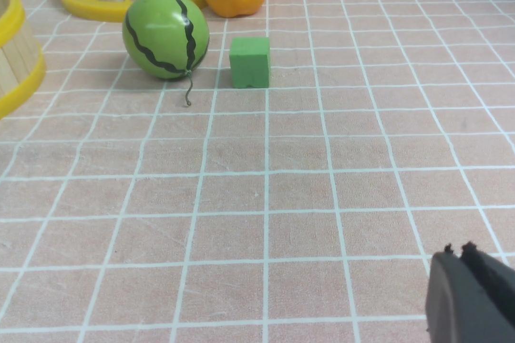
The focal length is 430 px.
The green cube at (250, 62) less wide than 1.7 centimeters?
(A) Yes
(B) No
B
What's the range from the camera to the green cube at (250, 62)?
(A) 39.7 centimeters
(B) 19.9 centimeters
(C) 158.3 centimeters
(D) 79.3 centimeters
A
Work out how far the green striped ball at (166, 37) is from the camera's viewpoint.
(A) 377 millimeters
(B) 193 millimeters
A
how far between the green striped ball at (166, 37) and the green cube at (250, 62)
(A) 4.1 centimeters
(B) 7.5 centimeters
B
